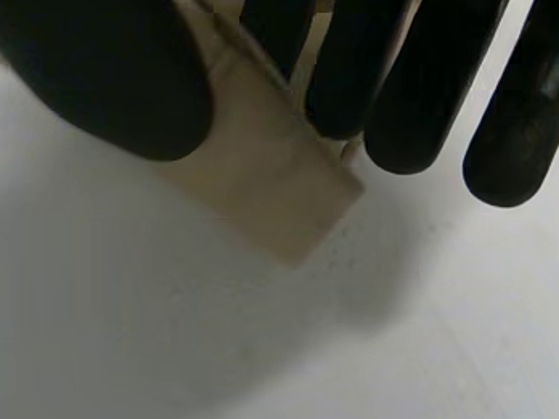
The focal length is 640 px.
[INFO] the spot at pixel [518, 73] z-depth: 4.5 inches
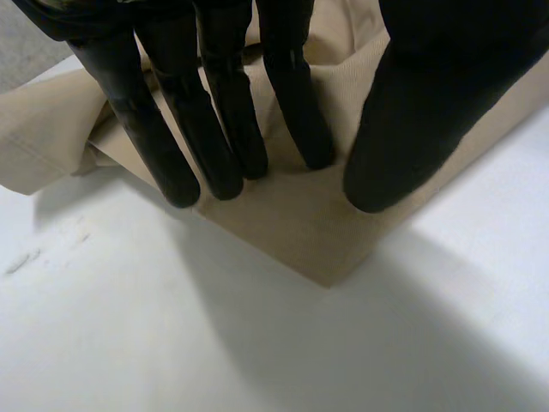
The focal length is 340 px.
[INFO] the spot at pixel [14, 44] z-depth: 23.4 inches
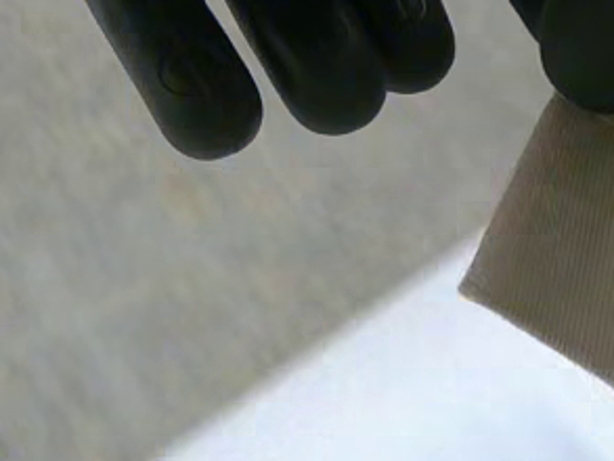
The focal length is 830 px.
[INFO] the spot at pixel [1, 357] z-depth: 25.6 inches
